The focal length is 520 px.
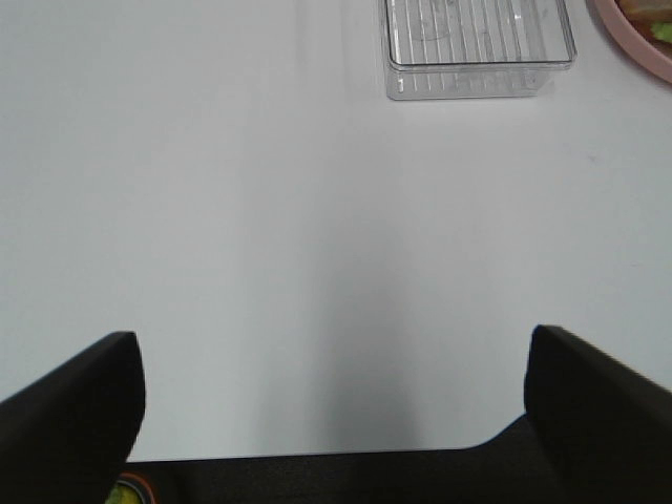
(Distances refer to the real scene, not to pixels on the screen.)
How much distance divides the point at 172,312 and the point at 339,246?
4.75 inches

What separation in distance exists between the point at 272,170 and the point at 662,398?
319 mm

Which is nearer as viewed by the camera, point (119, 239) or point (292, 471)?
point (292, 471)

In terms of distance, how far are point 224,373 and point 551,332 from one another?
0.26 metres

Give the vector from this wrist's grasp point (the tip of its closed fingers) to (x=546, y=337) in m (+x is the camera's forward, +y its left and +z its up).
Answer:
(-0.009, -0.046, 0.008)

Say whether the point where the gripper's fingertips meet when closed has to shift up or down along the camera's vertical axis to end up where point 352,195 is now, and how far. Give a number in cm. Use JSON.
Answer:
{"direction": "up", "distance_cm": 5.6}

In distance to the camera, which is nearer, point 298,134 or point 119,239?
point 119,239

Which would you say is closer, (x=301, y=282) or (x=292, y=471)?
(x=292, y=471)

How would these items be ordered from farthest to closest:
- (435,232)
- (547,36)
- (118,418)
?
1. (547,36)
2. (435,232)
3. (118,418)

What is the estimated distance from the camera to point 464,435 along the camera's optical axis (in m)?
0.33

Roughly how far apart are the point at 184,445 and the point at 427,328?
171mm

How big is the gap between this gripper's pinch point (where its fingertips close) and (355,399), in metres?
0.23

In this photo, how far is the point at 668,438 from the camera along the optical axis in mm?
75

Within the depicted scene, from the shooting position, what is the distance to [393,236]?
369 mm

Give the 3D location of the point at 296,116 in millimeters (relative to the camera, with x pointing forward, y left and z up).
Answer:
(396, 29, 86)

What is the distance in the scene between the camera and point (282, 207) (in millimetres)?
372

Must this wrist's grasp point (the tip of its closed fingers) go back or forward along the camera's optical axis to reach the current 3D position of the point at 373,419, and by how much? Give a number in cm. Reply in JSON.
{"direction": "forward", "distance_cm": 20.8}

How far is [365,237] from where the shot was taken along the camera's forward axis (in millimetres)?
367

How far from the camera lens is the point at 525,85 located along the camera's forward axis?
15.65 inches

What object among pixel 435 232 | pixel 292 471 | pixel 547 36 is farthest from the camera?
pixel 547 36

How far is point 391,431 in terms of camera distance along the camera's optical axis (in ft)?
1.07

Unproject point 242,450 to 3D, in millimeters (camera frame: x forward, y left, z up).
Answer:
(320, 56, -136)

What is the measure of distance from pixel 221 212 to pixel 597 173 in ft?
0.92

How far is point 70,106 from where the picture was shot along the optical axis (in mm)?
389

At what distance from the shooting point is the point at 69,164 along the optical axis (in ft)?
1.23

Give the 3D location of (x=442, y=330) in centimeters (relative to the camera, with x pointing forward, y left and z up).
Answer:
(34.9, -7.3, -6.8)

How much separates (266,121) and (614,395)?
1.111 ft
